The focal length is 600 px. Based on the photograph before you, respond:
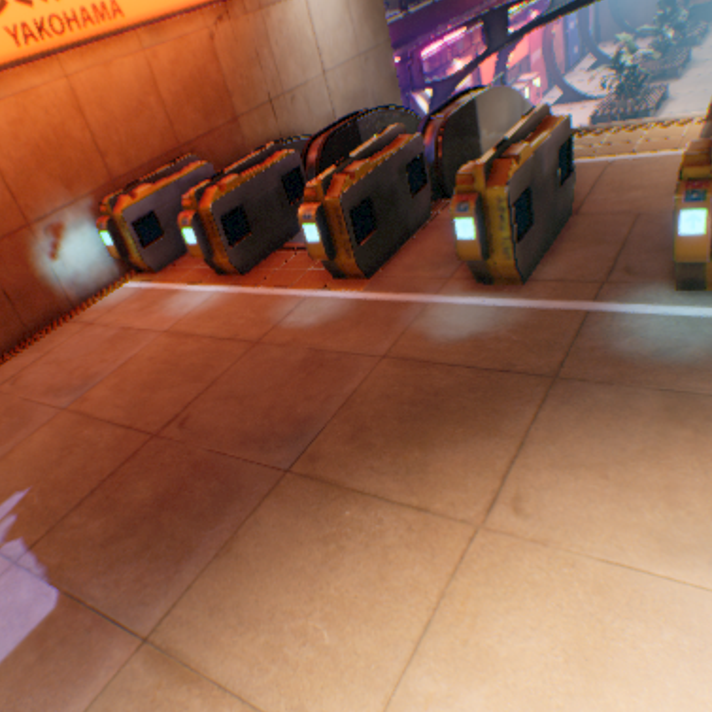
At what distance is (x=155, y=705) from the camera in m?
3.10

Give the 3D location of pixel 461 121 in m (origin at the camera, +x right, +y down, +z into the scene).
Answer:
(1.40, -3.18, 8.42)

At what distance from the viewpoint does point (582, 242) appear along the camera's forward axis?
642cm

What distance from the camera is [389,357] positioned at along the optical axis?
5434 millimetres

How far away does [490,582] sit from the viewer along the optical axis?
333cm

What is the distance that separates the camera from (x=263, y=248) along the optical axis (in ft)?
26.8

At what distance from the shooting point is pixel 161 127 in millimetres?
9459

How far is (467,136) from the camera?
339 inches

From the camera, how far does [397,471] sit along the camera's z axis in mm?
4202

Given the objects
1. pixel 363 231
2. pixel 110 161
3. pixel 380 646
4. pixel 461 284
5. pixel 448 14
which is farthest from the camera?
pixel 448 14

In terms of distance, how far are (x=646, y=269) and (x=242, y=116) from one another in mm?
7904

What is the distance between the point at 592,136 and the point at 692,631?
785 cm

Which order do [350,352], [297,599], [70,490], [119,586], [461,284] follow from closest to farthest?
[297,599], [119,586], [70,490], [350,352], [461,284]

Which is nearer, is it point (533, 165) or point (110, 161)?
point (533, 165)

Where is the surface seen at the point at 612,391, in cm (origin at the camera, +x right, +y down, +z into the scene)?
(177, 25, 440)

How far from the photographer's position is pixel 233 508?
4.24m

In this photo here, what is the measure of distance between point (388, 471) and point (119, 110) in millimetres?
7414

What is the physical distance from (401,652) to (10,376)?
20.1 feet

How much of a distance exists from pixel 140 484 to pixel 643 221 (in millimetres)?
5519

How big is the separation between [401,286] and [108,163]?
5131mm

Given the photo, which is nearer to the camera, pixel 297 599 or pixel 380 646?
pixel 380 646

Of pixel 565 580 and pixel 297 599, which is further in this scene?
pixel 297 599

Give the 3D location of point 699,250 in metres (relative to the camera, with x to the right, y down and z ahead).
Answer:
(2.52, -0.78, 4.73)
